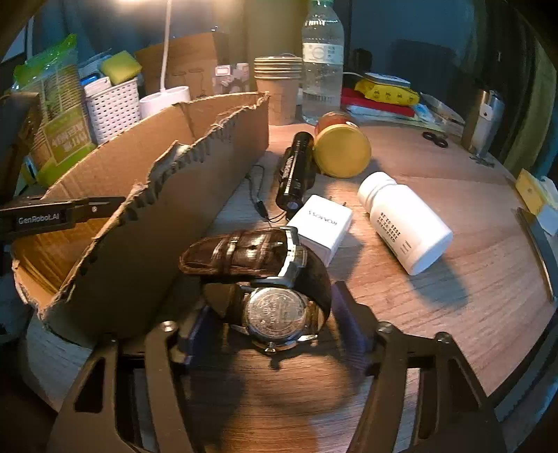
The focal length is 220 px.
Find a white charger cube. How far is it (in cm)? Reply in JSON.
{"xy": [322, 222], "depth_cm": 13.6}
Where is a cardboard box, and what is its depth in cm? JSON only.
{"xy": [97, 277], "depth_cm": 6.1}
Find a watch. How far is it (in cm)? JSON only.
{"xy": [266, 283], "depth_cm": 7.2}
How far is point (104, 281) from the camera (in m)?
0.065
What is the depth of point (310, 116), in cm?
31.4
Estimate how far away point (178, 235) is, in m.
0.116
